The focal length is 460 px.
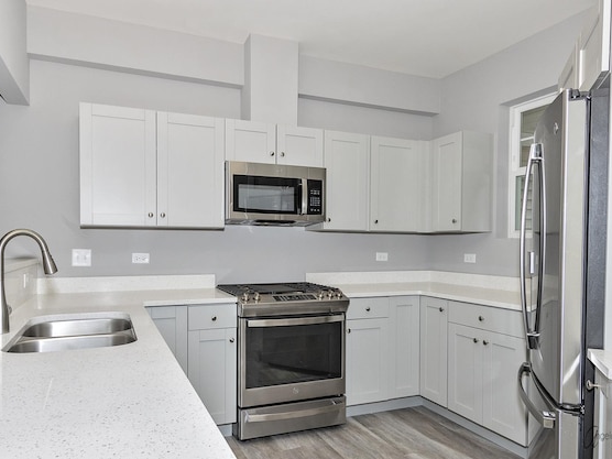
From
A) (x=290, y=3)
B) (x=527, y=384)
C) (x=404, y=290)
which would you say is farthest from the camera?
(x=404, y=290)

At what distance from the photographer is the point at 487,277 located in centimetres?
363

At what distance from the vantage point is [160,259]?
3.36 meters

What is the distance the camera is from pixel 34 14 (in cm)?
296

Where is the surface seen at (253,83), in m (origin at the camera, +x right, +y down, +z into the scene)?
(-0.38, -1.08, 3.42)

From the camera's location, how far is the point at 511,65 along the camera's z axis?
11.5 feet

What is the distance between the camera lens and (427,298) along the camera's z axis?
350cm

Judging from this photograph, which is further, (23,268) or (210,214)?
(210,214)

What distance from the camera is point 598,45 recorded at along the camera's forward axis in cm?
169

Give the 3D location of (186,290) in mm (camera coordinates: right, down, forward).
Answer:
(-858, 435, 3344)

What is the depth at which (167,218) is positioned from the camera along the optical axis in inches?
121

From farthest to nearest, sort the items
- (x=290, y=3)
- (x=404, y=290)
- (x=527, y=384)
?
(x=404, y=290) > (x=290, y=3) > (x=527, y=384)

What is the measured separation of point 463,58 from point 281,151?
1.72m

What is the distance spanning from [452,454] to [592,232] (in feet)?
5.79

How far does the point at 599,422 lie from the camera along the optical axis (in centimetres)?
159

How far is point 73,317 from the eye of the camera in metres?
2.22

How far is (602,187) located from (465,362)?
1.80 meters

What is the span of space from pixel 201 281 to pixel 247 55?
171 cm

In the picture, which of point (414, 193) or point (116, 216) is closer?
point (116, 216)

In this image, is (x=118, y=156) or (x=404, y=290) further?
(x=404, y=290)

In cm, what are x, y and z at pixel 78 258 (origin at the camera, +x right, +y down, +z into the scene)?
(-154, 19, 316)

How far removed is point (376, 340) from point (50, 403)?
262cm

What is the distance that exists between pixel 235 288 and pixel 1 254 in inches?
66.5
